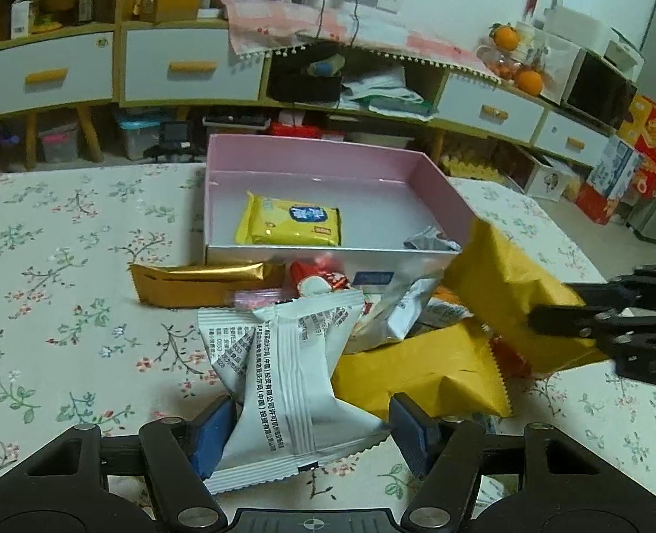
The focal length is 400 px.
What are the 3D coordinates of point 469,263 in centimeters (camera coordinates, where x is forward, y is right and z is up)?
(23.0, 8.6, 0.3)

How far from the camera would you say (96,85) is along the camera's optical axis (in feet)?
2.617

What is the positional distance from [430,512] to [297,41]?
1049 millimetres

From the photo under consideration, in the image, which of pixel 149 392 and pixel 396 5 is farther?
pixel 396 5

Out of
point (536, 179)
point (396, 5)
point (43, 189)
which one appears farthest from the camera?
point (536, 179)

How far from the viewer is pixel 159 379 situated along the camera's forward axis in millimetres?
219

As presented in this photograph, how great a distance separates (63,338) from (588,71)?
1623 mm

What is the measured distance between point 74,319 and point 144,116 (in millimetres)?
886

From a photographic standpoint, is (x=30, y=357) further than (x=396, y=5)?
No

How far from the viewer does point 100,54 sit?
2.464 ft

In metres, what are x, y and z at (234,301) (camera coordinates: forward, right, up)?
(0.264, -0.064, -0.023)

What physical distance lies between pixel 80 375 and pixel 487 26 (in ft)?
5.313

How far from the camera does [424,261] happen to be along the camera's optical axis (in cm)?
29.8

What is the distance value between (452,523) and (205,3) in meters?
1.210

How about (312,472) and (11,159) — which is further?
(11,159)

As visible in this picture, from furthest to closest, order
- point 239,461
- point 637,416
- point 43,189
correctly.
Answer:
point 43,189, point 637,416, point 239,461

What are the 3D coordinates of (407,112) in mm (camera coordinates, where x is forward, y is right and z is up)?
(1102, 237, 461)

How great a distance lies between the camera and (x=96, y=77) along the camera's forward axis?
2.566ft

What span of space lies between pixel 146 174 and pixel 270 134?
2.446ft

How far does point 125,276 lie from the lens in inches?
10.81

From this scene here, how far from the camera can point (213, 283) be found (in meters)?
0.253

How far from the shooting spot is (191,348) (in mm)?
242

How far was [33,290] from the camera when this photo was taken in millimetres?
243
